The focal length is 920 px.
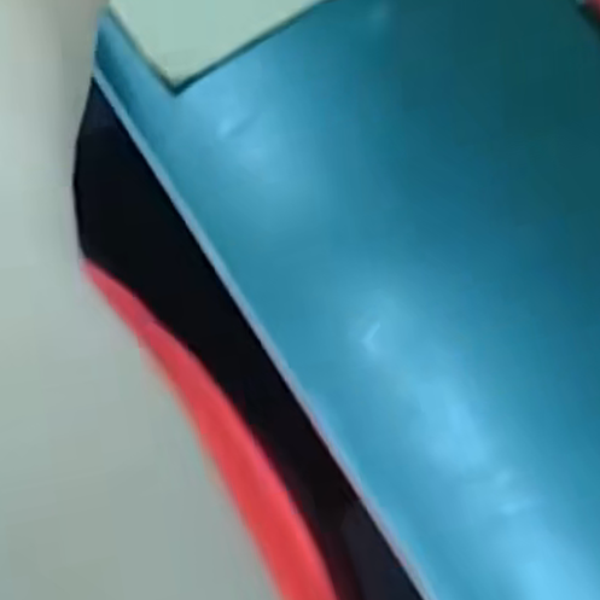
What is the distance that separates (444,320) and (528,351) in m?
0.030

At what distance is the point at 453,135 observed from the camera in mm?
299

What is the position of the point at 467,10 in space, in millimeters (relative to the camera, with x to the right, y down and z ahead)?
(54, -94, 295)

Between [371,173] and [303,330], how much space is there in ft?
0.199

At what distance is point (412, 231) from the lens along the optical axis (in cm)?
31.3

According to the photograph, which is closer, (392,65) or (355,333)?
(392,65)

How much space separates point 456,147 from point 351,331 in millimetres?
73

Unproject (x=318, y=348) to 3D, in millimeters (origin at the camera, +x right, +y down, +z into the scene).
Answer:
(6, 17, 326)

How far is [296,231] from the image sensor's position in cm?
31.6

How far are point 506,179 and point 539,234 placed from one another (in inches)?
0.85

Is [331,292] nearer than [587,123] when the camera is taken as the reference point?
No

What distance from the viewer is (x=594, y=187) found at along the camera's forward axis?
0.968 feet

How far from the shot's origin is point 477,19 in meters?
0.295

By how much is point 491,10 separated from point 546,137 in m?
0.045

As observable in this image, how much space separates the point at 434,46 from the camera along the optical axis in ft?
0.964

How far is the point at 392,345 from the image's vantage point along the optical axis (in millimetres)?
324

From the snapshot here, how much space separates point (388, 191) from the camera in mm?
309

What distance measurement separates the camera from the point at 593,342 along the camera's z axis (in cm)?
30.5

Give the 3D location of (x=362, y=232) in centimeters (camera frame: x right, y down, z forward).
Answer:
(2.2, -2.3, 31.5)
